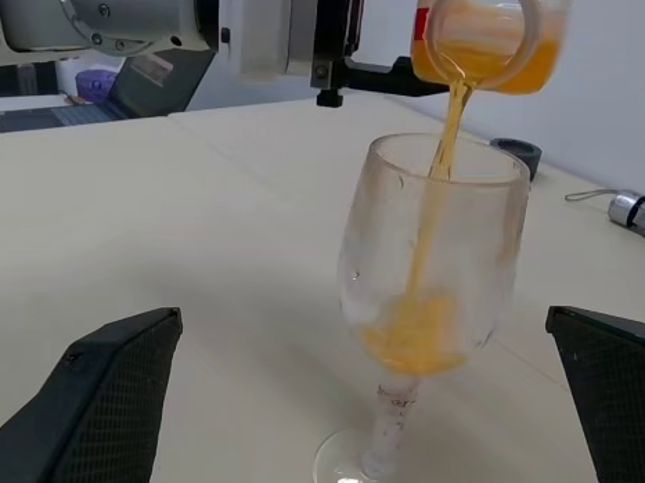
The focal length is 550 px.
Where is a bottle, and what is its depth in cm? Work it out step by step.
Location: (490, 20)
Edge pixels: (417, 16), (563, 37)
Size in pixels = sqrt((563 - 417)^2 + (37 - 16)^2) = 148 px
Physical size: about 5.8 cm
Distance from the camera = focal length * physical size / size in pixels = 550 * 5.8 / 148 = 21.6 cm
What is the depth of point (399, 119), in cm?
80.7
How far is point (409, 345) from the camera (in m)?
0.219
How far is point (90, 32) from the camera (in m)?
0.258
